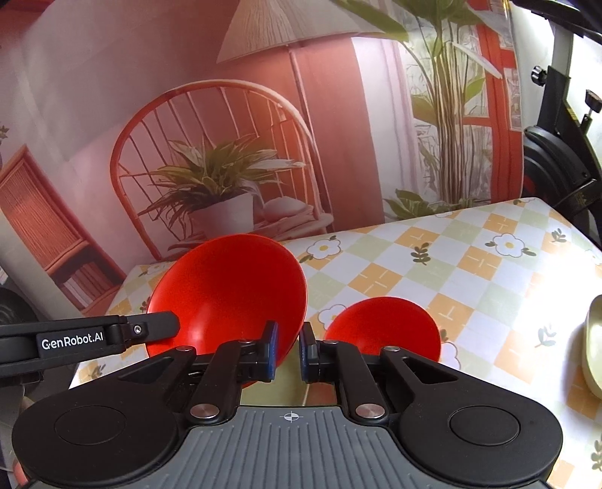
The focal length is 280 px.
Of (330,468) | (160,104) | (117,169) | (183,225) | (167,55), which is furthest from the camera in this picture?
(183,225)

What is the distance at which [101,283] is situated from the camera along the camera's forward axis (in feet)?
2.15

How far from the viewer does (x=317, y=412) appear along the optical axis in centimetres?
5.7

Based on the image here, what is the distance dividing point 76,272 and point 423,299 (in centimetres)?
79.5

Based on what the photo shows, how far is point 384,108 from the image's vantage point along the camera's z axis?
458 mm

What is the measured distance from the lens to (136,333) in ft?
0.48

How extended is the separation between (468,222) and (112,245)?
767 millimetres

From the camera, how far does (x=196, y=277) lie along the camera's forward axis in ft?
0.62

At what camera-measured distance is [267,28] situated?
341 millimetres

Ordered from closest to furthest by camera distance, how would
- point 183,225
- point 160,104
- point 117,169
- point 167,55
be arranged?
point 167,55 < point 160,104 < point 117,169 < point 183,225

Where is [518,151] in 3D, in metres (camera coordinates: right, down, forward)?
(0.556, -0.265, 0.468)

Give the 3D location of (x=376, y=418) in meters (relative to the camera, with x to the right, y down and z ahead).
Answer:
(0.019, 0.035, 0.053)

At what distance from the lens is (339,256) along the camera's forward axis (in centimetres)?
45.1

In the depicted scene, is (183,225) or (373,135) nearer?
(373,135)

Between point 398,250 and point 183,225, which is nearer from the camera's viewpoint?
point 398,250

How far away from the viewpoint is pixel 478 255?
1.160 feet

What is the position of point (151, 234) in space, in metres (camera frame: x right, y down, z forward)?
(-0.315, -0.062, 0.597)

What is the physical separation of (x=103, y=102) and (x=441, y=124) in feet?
2.18

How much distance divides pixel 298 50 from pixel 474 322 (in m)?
0.48

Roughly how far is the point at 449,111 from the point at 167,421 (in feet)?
2.09

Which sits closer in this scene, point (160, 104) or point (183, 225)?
point (160, 104)

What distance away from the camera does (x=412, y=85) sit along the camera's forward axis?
42.6cm

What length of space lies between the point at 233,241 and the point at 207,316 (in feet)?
0.18
